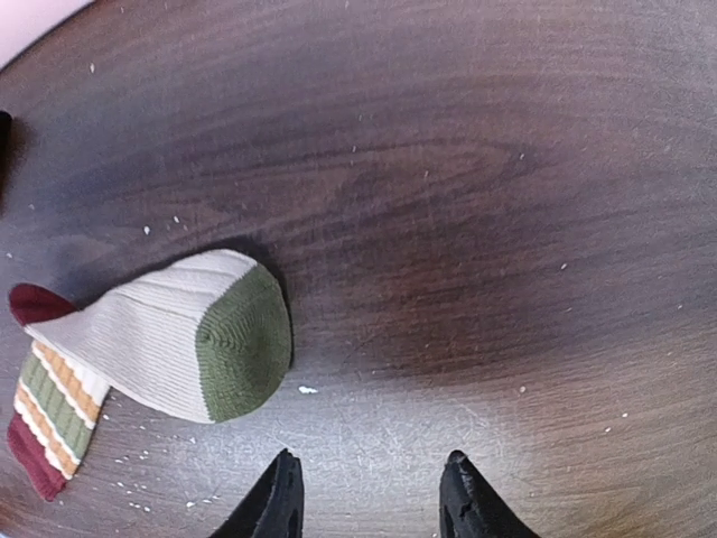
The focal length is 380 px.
The distance between the lens and the surface at (621, 415) is 6.0 inches.
From the viewpoint of this photo, the surface at (115, 52) is 8.1 inches away.
The surface at (165, 482) and the surface at (579, 397) sit about 9.3 inches from each other.
Looking through the camera, the surface at (579, 397) is about 6.2 inches away.
Between the surface at (66, 466) and the surface at (627, 132), the one that lies farther from the camera is the surface at (66, 466).
The camera is separated from the surface at (165, 482) by 7.2 inches.
